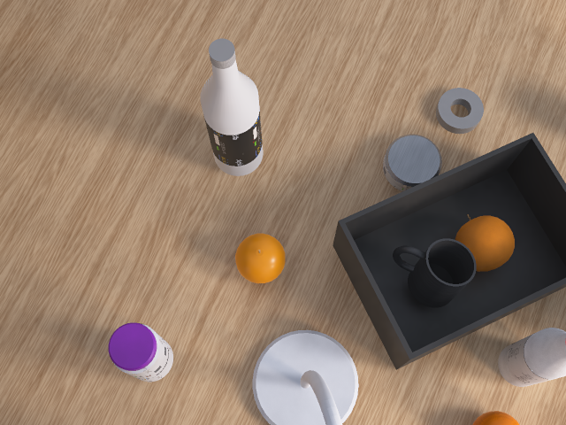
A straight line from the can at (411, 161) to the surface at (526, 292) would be 9.9 inches long.
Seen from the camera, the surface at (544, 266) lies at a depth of 41.1 inches.
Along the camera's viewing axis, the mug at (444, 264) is 39.8 inches out.
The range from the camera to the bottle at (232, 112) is 35.6 inches.
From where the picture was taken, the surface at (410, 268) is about 38.9 inches away.
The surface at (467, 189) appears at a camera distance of 42.6 inches.
